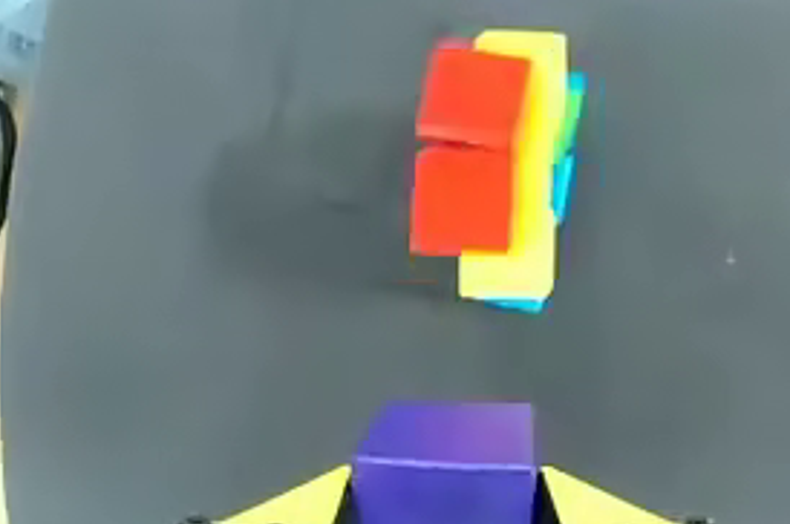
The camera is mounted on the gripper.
4 cm of clearance, enough for the red cube at (462, 182)?
Answer:
Yes
Which is closest to the camera between the purple cube at (445, 479) and the red cube at (462, 182)?
Answer:
It looks like the purple cube is nearer.
